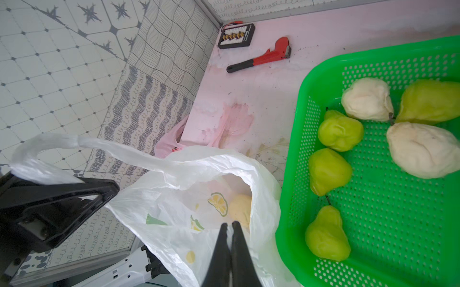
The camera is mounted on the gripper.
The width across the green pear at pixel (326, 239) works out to 6.8 centimetres.
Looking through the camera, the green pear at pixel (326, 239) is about 27.5 centimetres away.
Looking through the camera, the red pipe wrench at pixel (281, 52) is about 45.6 centimetres away.
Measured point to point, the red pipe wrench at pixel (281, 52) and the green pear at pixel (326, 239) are 43.2 centimetres apart.
